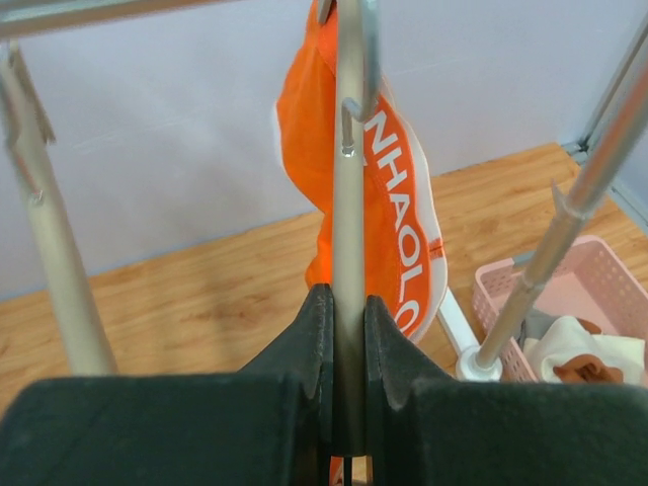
Tell me the distance between the camera and the surface at [227, 354]. Measure in cm. Leave out the unit.
62.2
Of the surface at [466, 354] and the surface at [350, 191], which sits deeper in the scene?
surface at [466, 354]
Estimate how far from the lens the surface at [77, 33] is. Measure in cm. Leave out the unit.
45.4
What's the depth to the surface at [209, 268], in cm? Leave out the unit.
71.0
Depth difference? the surface at [586, 269] vs. the surface at [136, 51]. Measure in cm. Leave out the unit.
15.4
I need the actual distance from the surface at [466, 354] to the surface at [136, 51], not the on-screen one. Measure in cm. Leave out the unit.
53.5
